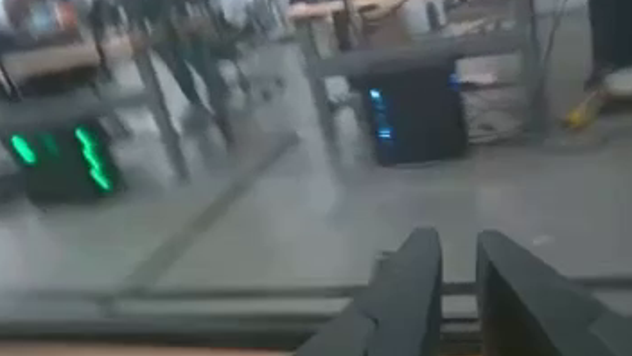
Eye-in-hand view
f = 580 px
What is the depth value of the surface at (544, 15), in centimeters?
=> approximately 317.9 centimeters
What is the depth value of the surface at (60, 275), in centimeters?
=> approximately 287.6 centimeters
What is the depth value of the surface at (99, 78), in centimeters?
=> approximately 387.3 centimeters
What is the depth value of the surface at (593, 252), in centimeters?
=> approximately 190.8 centimeters
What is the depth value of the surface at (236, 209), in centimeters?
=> approximately 308.8 centimeters
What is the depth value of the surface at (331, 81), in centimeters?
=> approximately 347.7 centimeters
